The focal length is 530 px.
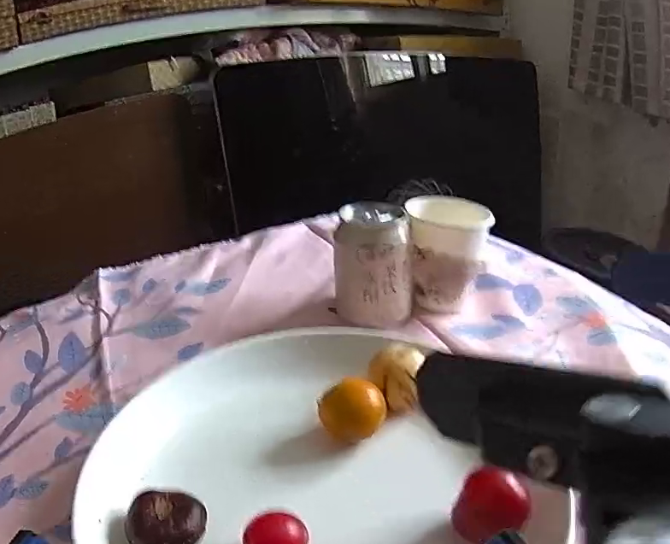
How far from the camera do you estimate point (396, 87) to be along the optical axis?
1.215 m

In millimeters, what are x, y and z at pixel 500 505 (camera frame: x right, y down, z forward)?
(79, 103, 217)

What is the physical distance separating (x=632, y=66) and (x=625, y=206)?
428mm

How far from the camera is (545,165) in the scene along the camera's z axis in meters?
1.583

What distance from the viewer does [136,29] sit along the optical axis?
0.983 m

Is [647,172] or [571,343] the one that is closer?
[571,343]

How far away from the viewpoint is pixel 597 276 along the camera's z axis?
1.238 meters

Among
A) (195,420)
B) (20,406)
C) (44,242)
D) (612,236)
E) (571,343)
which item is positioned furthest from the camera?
(612,236)

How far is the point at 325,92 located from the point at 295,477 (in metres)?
0.994

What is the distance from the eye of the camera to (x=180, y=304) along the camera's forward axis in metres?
0.470

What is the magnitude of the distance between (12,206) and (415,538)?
99.9 cm

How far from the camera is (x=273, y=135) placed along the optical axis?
1.099m

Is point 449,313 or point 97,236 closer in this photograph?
point 449,313

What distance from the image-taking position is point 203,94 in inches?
42.22

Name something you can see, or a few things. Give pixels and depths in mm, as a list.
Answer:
- white plate (240, 408): 326 mm

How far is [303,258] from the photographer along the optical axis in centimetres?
55.6

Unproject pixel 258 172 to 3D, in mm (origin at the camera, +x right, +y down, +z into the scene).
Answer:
(-157, -215, 1109)

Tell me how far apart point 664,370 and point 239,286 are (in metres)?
0.388
